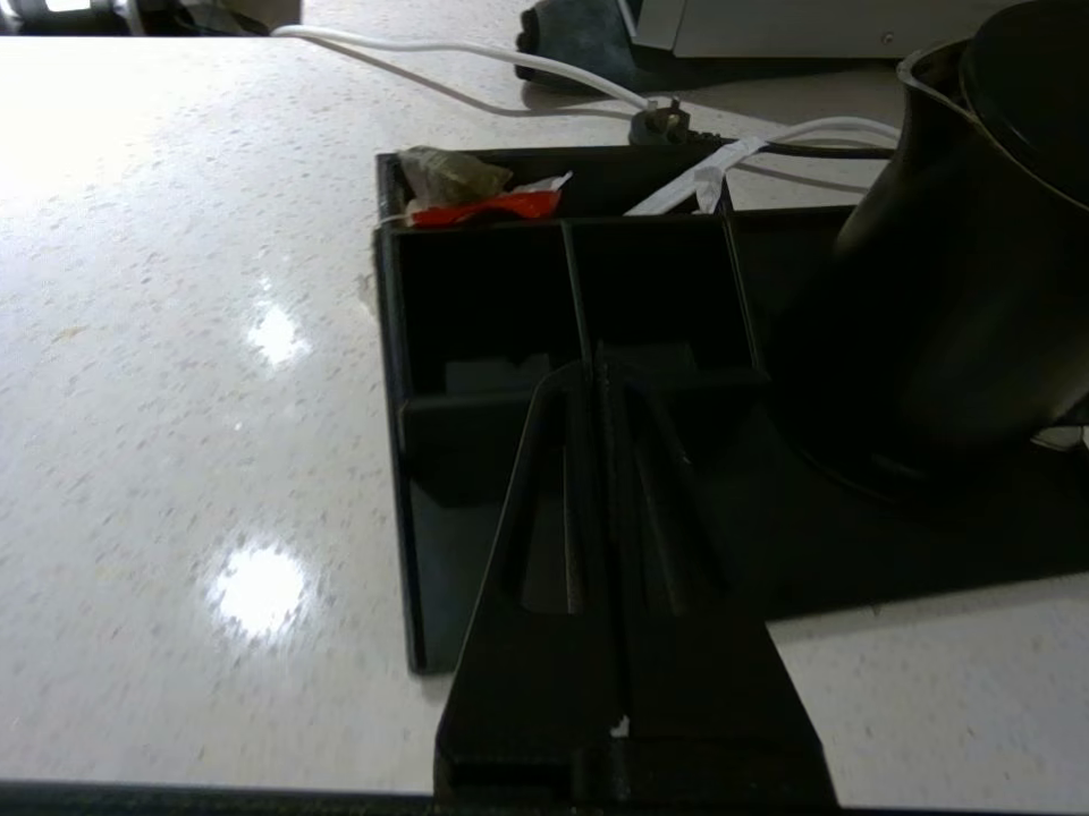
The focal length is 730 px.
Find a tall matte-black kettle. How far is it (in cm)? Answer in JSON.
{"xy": [1053, 222], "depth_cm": 21.9}
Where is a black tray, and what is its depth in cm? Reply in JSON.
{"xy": [513, 298], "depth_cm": 34.8}
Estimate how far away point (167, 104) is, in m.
0.44
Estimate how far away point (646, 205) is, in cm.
34.7
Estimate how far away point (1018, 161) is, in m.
0.21
